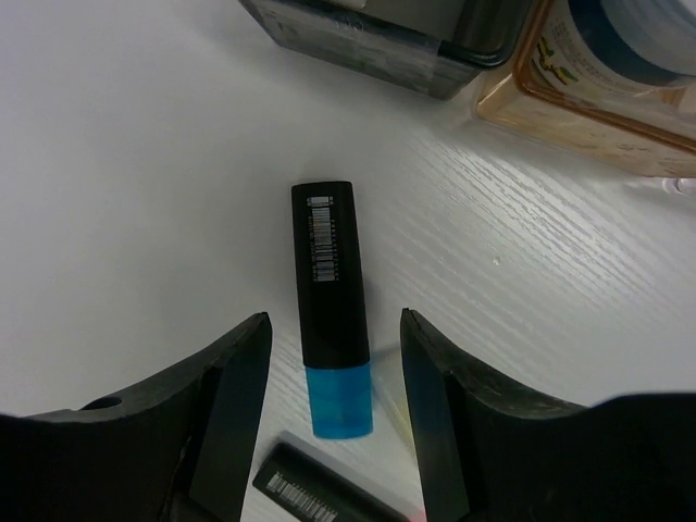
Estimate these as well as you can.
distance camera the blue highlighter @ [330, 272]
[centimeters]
16.5 centimeters.
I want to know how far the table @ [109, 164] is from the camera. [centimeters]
17.6 centimeters.
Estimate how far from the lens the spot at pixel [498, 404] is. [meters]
0.069 meters.
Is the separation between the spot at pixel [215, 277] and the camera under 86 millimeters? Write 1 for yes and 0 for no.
0
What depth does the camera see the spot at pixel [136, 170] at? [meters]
0.176 meters.
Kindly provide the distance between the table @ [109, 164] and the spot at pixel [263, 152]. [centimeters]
6.6 centimeters.
